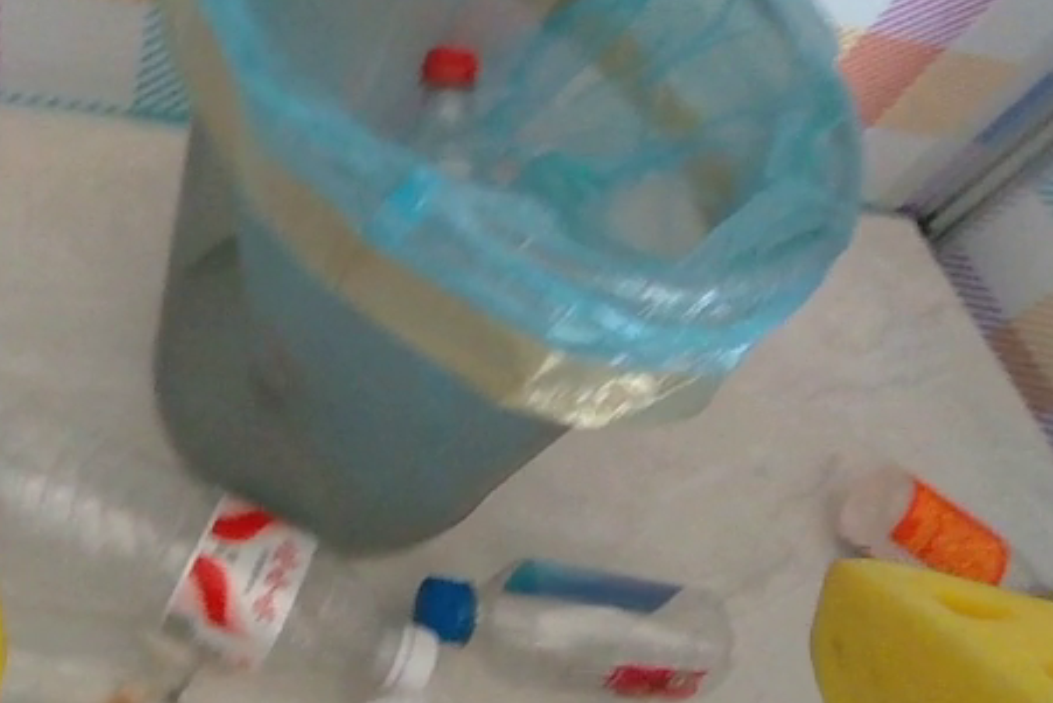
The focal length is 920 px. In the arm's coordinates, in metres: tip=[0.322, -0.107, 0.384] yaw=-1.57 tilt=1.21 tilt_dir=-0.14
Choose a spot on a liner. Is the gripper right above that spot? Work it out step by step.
Liner: at (601, 295)
Going straight down, the gripper lands: below the picture
Offset right in the picture ≈ 0.086 m
Offset up in the picture ≈ 0.125 m
Picture right, in the arm's axes = (cos(yaw), sin(yaw)) = (cos(-1.57), sin(-1.57)) = (0.001, -1.000)
Picture up, in the arm's axes = (-sin(yaw), cos(yaw)) = (1.000, 0.001)
Move = offset right × picture right + offset up × picture up = 0.086 × (0.001, -1.000) + 0.125 × (1.000, 0.001) = (0.125, -0.086) m
New position = tip + move = (0.322, -0.107) + (0.125, -0.086) = (0.447, -0.193) m
Distance to move = √(0.125² + (-0.086)²) = 0.152 m
Lined up (within 0.02 m)? 0.152 ≥ 0.02, so no
